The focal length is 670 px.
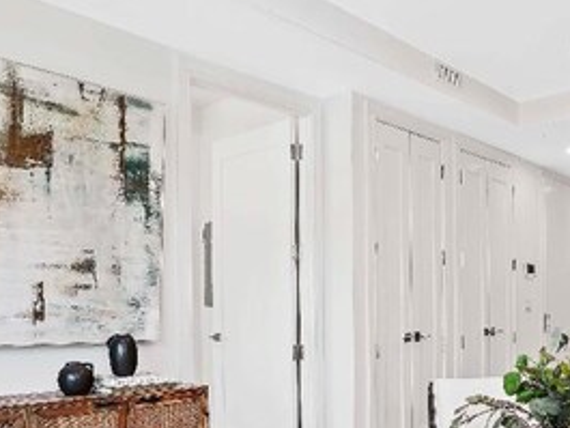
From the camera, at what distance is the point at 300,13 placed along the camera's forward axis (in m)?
3.60

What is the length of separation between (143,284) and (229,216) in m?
1.57

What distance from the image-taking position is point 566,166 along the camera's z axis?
6539mm

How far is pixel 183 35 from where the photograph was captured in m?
3.76

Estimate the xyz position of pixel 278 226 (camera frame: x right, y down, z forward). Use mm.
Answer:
(-27, 104, 4698)

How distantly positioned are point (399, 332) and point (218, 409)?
1.50 m

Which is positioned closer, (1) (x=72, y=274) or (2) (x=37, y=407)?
(2) (x=37, y=407)

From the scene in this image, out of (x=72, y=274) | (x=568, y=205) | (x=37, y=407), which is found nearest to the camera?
(x=37, y=407)

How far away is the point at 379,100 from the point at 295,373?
6.36 feet

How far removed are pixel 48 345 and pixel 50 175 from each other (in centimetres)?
80

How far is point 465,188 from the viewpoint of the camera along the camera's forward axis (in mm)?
5446

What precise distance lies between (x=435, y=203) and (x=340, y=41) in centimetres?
177

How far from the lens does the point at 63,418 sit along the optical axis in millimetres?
2892

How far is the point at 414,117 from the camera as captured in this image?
4985mm

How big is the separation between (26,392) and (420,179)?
3053 millimetres

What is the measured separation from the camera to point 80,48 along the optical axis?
11.8 ft

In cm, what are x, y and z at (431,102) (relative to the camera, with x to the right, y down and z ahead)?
(101, -75, 464)

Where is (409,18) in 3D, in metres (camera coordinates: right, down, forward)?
(0.71, -1.08, 3.89)

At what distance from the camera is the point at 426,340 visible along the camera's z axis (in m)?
4.91

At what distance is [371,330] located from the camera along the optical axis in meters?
4.44

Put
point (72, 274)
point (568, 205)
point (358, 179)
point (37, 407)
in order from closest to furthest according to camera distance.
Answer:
point (37, 407) → point (72, 274) → point (358, 179) → point (568, 205)

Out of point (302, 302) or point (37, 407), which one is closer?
point (37, 407)

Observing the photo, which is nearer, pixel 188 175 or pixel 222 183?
pixel 188 175
